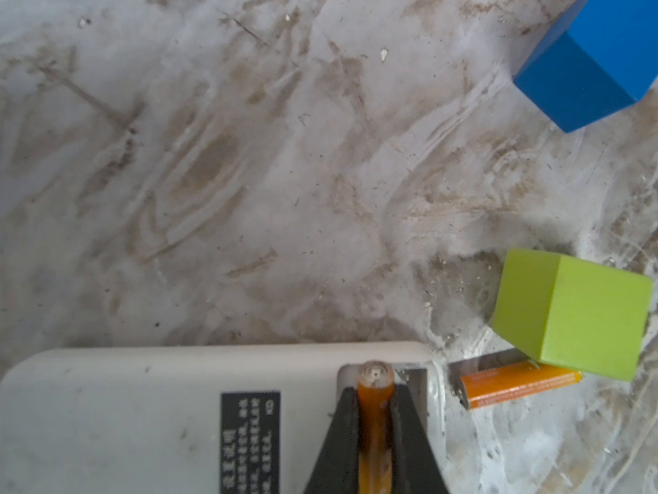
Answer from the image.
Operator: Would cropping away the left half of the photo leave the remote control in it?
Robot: no
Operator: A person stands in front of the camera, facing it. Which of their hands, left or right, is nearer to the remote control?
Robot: right
